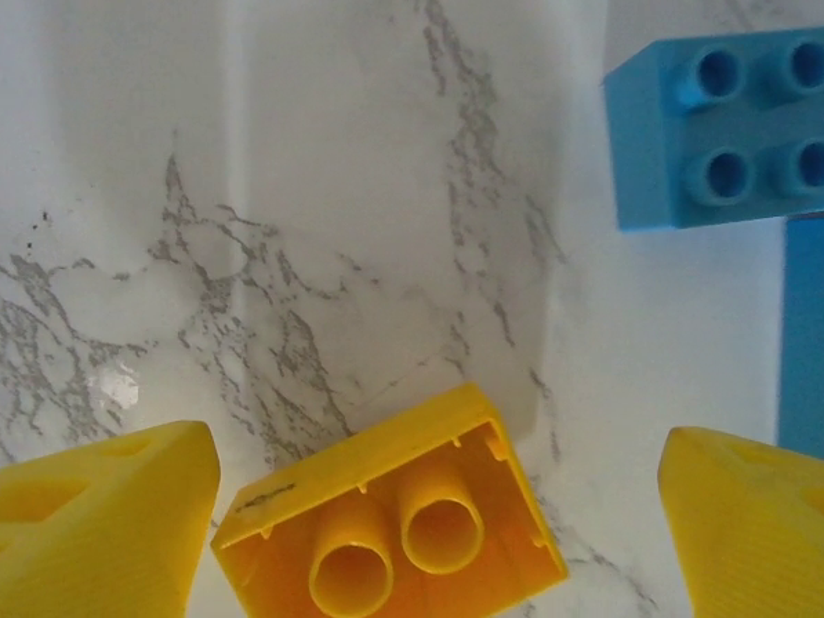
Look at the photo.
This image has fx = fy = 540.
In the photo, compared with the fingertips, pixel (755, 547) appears lower.
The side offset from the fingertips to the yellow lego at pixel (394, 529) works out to 0.7 cm left.
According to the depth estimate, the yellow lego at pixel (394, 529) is 9.1 cm from the camera.
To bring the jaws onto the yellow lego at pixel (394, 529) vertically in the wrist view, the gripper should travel 0.8 cm down.
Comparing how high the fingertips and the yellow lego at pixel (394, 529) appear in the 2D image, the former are higher.
